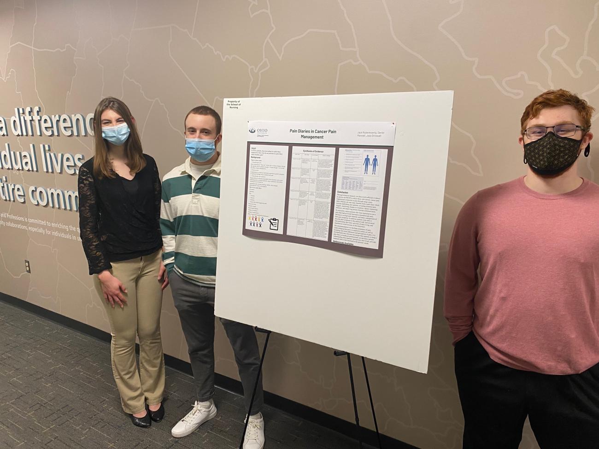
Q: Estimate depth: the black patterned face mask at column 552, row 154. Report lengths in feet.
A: 4.3 ft
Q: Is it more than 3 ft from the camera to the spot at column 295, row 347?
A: yep
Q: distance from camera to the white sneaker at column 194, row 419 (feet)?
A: 7.0 ft
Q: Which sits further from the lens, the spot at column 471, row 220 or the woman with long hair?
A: the woman with long hair
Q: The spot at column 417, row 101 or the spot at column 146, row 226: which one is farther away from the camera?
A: the spot at column 146, row 226
